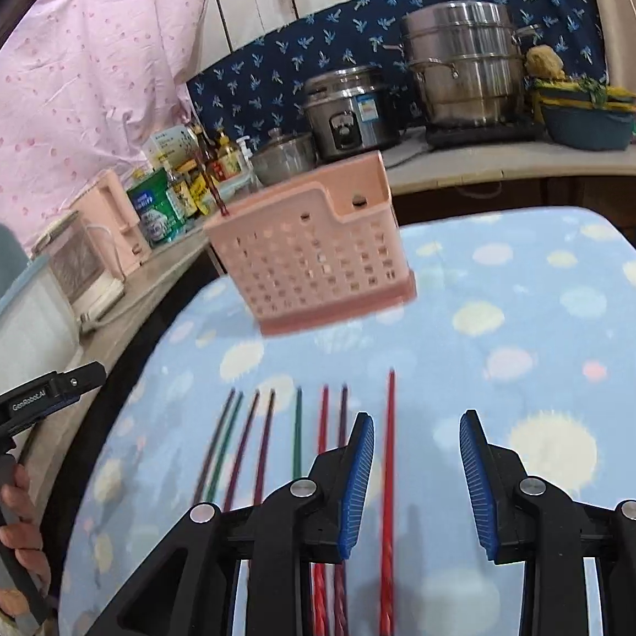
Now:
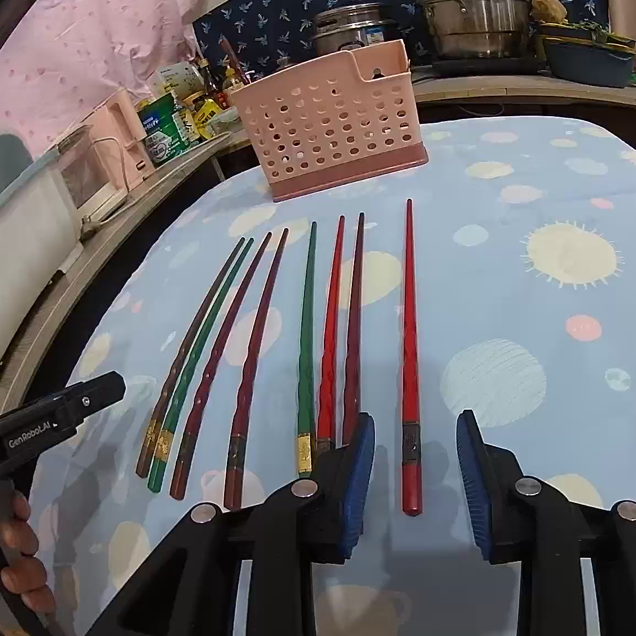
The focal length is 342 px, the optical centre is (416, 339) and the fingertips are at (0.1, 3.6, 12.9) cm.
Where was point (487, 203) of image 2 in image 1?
[472, 377]
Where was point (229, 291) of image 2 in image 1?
[226, 458]
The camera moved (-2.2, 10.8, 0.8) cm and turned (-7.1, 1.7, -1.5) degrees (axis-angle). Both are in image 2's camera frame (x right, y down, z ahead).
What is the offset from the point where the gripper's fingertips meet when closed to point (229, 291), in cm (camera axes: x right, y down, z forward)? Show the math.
Same point in image 1: (226, 458)
Lens distortion: too large to triangulate
Estimated depth ≈ 24.8 cm
Right of the camera ≈ -15.3 cm
Down from the camera ≈ -3.9 cm
From the fingertips = (right, down, depth) - fingertips = (-15.3, -3.9, 24.8) - (0.1, 3.6, 12.9) = (-15.4, -7.5, 11.9) cm
Between the fingers? no
